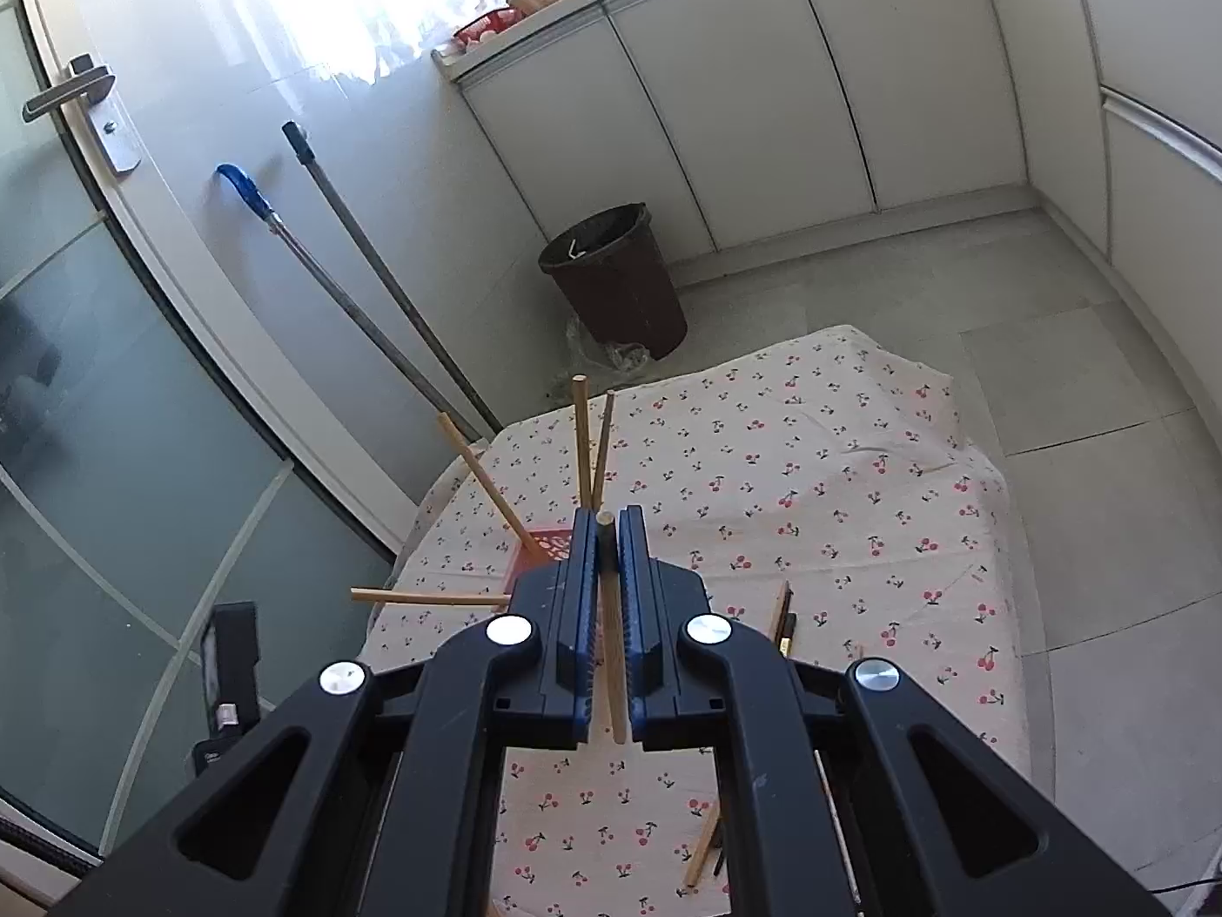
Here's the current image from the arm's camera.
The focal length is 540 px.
Which way the brown waste bin at pixel 619,281 moves to reach the cherry-print cloth at pixel 836,499, left or right in the image: right.
depth from camera, the cherry-print cloth at pixel 836,499 vs the brown waste bin at pixel 619,281: closer
In image terms, the vertical direction the cherry-print cloth at pixel 836,499 must move to reach the brown waste bin at pixel 619,281 is up.
